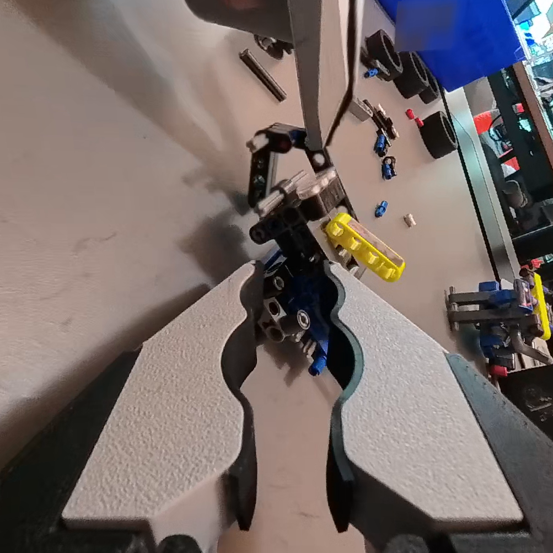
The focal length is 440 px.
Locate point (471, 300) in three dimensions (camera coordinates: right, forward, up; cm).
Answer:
(15.4, 34.2, -2.0)

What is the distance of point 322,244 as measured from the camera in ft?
0.528

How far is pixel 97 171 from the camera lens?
0.469 feet

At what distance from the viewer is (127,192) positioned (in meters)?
0.148

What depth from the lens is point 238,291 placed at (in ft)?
0.375

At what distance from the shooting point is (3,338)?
0.105 m

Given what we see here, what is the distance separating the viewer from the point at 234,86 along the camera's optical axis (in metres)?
0.221

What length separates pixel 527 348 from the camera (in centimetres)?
33.7

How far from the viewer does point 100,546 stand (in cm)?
5.8

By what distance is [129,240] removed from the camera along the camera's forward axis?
0.468ft

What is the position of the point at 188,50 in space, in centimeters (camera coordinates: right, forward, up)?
(-3.8, 20.2, 9.7)
